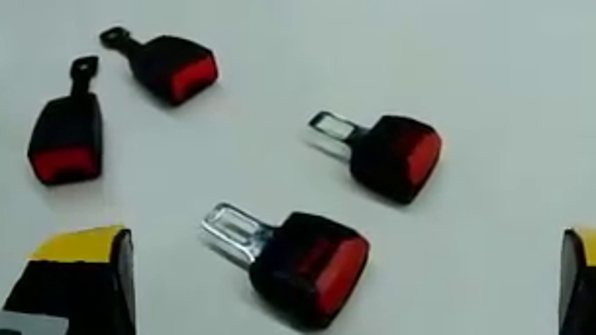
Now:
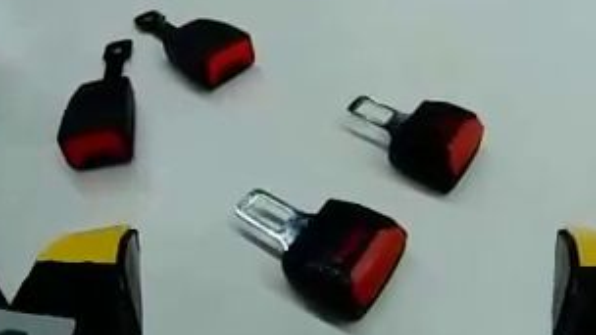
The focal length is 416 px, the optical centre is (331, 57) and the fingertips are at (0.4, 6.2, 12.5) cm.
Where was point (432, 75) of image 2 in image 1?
[391, 89]
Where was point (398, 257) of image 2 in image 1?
[362, 267]
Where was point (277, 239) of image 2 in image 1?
[243, 252]
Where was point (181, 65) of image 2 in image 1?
[146, 82]
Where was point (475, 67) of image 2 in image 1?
[434, 81]
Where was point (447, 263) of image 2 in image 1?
[410, 273]
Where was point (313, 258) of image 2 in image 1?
[279, 269]
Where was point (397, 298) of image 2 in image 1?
[361, 308]
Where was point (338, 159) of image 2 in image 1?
[300, 173]
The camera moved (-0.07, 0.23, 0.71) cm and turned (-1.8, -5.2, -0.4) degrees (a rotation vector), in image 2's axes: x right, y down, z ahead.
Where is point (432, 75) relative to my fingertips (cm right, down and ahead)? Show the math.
Match in image 1: (391, 89)
Lens distortion: small
Corrected for the turn = (391, 89) rotated by (1.8, 5.2, 0.4) degrees = (430, 77)
Shift in x = 430 - 432 = -2 px, too small to triangulate
Depth ≈ 33.5 cm
Right of the camera ≈ 8.3 cm
Down from the camera ≈ 1.5 cm
From the fingertips = (right, down, depth) - fingertips = (8.3, 1.5, 33.5) - (0.4, 6.2, 12.5) = (7.9, -4.7, 21.0) cm
Between the fingers? no
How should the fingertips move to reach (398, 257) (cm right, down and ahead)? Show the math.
Match in image 1: (362, 267)
Lens distortion: too large to triangulate
Depth ≈ 19.0 cm
Right of the camera ≈ 3.4 cm
Down from the camera ≈ 10.1 cm
From the fingertips = (right, down, depth) - fingertips = (3.4, 10.1, 19.0) - (0.4, 6.2, 12.5) = (3.0, 3.9, 6.5) cm
Between the fingers? no
